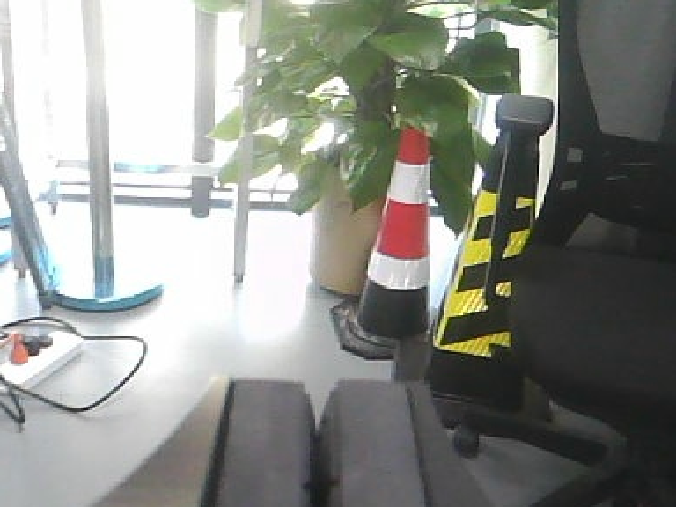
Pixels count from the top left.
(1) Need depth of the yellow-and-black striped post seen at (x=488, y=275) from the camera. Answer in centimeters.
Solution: It's roughly 137.5 centimeters from the lens.
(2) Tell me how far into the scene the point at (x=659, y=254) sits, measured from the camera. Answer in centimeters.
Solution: The camera is 149.9 centimeters from the point at (x=659, y=254).
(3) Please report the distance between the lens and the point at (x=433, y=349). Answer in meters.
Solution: About 1.750 meters from the camera.
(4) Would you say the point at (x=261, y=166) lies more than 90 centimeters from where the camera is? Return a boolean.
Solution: True
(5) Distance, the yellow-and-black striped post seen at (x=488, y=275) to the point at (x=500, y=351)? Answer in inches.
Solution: Best guess: 15.3 inches.
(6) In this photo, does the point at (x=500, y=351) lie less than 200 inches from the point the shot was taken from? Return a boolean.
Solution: True
